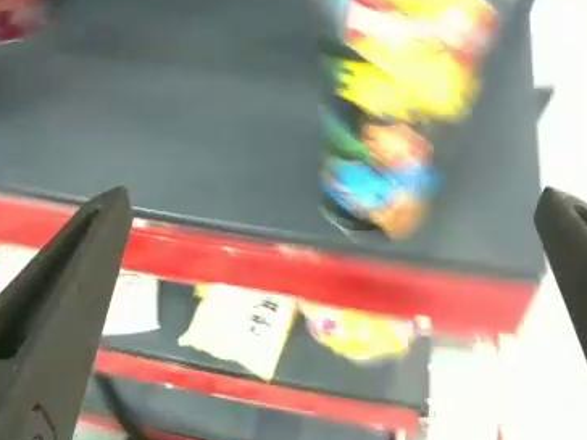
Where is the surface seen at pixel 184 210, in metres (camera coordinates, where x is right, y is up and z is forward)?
(-0.071, 0.006, 0.340)

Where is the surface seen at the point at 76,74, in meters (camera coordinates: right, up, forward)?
(-0.171, 0.113, 0.414)

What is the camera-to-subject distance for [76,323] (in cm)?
9.2

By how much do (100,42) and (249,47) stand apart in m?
0.12

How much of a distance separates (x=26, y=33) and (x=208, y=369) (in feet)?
1.51

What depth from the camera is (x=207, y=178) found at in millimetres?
354

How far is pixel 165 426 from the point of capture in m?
1.05

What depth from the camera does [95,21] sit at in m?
0.45

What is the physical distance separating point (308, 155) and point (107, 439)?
38.28 inches

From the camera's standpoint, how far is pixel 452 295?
31.6 centimetres

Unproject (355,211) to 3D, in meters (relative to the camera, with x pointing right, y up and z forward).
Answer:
(0.034, 0.004, 0.298)

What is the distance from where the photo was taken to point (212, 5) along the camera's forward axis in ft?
1.49

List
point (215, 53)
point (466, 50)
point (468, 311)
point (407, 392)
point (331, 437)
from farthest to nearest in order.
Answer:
point (331, 437) > point (407, 392) > point (215, 53) > point (468, 311) > point (466, 50)

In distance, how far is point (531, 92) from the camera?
380 millimetres

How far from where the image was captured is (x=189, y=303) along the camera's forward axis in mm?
750

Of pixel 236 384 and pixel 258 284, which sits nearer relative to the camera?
pixel 258 284

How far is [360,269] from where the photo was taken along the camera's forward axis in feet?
1.05

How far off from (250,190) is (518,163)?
0.578ft

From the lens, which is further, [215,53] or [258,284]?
[215,53]

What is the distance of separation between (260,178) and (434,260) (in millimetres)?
123

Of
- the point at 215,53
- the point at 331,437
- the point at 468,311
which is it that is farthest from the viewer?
the point at 331,437

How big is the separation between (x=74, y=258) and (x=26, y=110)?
351 millimetres
